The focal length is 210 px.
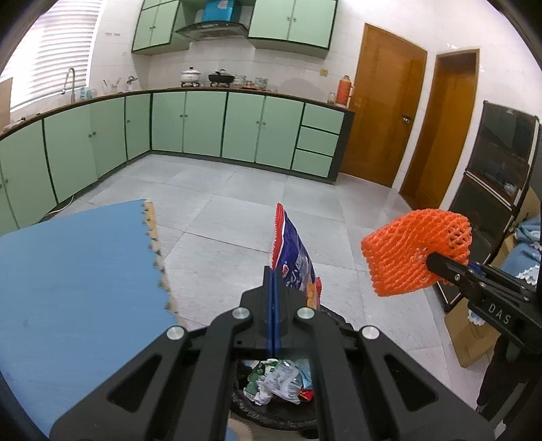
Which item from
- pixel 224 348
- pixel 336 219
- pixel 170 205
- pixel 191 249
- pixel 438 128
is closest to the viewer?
pixel 224 348

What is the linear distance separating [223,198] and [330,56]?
2.021m

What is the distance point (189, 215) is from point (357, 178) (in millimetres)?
2070

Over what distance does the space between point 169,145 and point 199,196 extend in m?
1.084

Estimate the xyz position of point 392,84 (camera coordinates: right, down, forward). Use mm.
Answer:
(1431, -1669, 1793)

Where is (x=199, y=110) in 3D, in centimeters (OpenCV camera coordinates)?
(-74.6, -113.4, 178.3)

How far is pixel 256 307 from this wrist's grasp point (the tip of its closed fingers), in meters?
0.045

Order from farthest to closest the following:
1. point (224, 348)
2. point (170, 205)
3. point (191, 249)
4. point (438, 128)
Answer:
1. point (438, 128)
2. point (170, 205)
3. point (191, 249)
4. point (224, 348)

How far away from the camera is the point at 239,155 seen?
2009 millimetres

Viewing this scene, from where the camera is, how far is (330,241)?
49.79 inches

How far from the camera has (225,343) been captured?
2.43 inches

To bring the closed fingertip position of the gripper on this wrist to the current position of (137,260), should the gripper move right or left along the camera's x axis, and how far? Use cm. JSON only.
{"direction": "left", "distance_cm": 19.4}

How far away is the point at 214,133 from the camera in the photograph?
1.906 metres

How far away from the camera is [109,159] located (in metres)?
1.437

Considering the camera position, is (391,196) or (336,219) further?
(391,196)

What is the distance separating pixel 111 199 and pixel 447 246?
5.880 ft

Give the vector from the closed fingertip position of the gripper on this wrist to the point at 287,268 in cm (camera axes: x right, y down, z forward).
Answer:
(1.0, -0.6, 0.2)

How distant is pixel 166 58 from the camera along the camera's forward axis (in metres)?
1.869

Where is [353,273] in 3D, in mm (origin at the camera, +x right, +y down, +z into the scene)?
(436, 274, 1048)

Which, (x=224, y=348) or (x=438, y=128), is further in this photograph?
(x=438, y=128)

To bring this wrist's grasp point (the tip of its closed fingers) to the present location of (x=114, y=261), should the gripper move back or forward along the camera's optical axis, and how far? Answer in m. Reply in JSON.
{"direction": "forward", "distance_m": 0.109}

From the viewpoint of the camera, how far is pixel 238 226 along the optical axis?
123.7cm

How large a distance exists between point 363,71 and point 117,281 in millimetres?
2730

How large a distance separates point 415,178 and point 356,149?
89.1 centimetres

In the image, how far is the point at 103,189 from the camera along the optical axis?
4.379 ft

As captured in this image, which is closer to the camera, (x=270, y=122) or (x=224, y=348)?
(x=224, y=348)

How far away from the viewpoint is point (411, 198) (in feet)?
7.499
